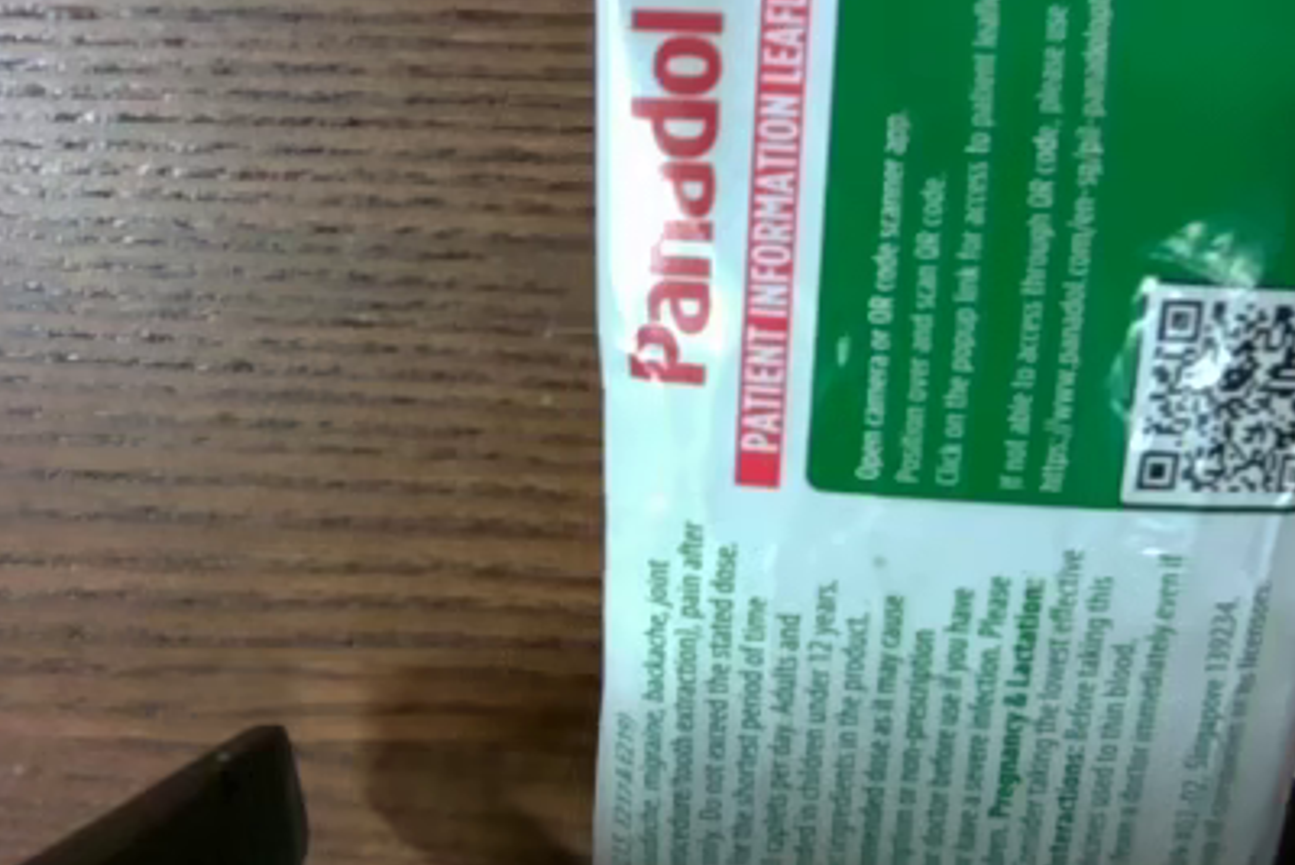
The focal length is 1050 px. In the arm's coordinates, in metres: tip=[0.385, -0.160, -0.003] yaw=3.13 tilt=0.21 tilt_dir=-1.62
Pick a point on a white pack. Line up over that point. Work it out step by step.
White pack: at (1021, 131)
Going straight down, the gripper lands at: (755, 783)
Gap right in the image ≈ 0.015 m
Gap up in the image ≈ 0.056 m
Image right, in the arm's axes = (cos(yaw), sin(yaw)) = (cos(3.13), sin(3.13)) = (-1.000, 0.012)
Image up, in the arm's axes = (-sin(yaw), cos(yaw)) = (-0.012, -1.000)
Move = gap right · image right + gap up · image up = 0.015 · (-1.000, 0.012) + 0.056 · (-0.012, -1.000) = (-0.016, -0.056) m
Target = tip + move = (0.385, -0.160) + (-0.016, -0.056) = (0.369, -0.216) m
Length of the move = √((-0.016)² + (-0.056)²) = 0.058 m
Lined up before the move (within 0.02 m)? 0.058 ≥ 0.02, so no
